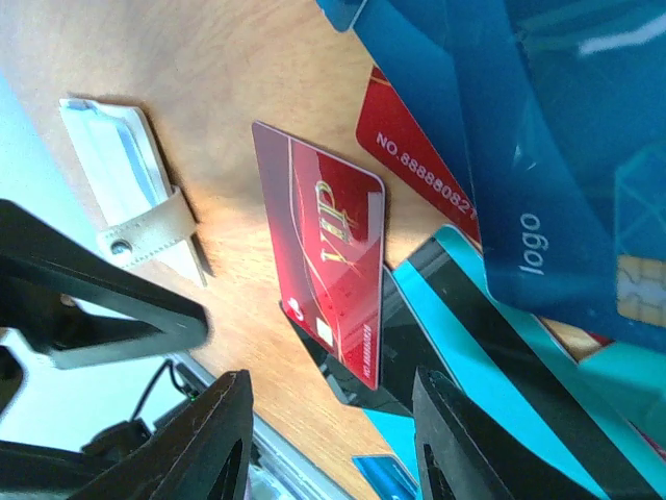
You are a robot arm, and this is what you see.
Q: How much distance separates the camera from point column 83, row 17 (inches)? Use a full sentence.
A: In this image, the depth of point column 83, row 17 is roughly 7.5 in.
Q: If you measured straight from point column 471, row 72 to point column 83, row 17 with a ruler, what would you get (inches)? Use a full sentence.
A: The vector from point column 471, row 72 to point column 83, row 17 has a length of 8.1 in.
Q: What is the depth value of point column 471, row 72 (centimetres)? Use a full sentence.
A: From the viewpoint of this photo, point column 471, row 72 is 6.3 cm away.
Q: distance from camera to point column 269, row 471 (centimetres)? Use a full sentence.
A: Relative to the camera, point column 269, row 471 sits at a depth of 42.7 cm.
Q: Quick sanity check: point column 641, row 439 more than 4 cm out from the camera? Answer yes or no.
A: Yes.
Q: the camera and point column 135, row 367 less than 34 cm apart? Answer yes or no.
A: No.
